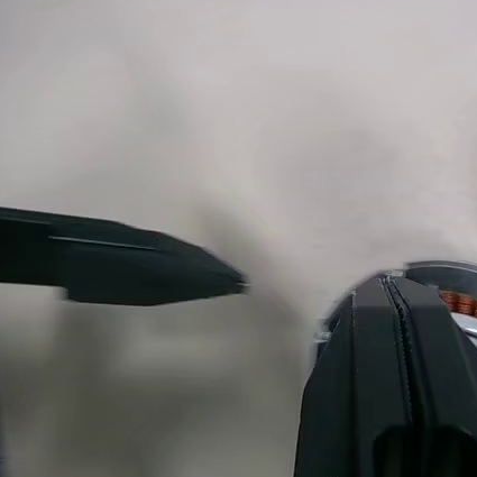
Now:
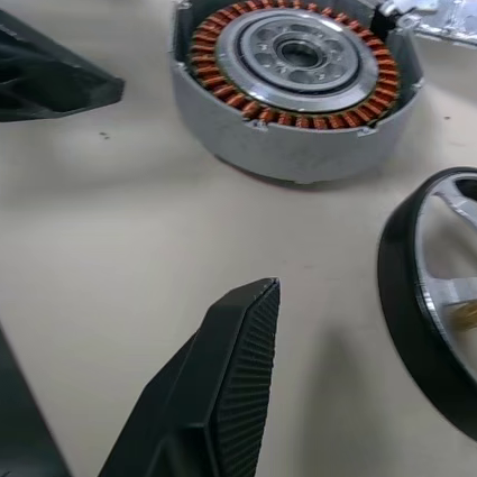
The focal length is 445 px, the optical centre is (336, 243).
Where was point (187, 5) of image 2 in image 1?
[324, 336]
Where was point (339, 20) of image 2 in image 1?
out of view
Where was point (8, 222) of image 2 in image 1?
out of view
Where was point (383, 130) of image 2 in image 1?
out of view
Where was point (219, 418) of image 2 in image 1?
on the gripper
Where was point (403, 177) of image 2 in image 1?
out of view
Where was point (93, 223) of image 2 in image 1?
out of view
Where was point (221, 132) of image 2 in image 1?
out of view
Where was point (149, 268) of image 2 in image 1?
out of view
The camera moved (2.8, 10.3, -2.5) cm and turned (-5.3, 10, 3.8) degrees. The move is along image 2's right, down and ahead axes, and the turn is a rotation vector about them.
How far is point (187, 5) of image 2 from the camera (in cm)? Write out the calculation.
In image 1: (324, 336)
Lens distortion: small
Corrected for the turn = (324, 336) rotated by (5.3, -10, -3.8) degrees = (251, 298)
Shift in y = 298 - 5 = 293 px
Pixels from centre = 298 - 243 = 55 px
Depth = (focal length * move down - pixels from centre * move ahead) / shift = (445 * 10.3 - 55 * (-2.5)) / 293 = (4583.5 - (-137.5)) / 293 = 4721 / 293 = 16.1 cm
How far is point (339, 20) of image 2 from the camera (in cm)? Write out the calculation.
In image 1: out of view, so can't triangulate
Estimated depth: about 18.2 cm
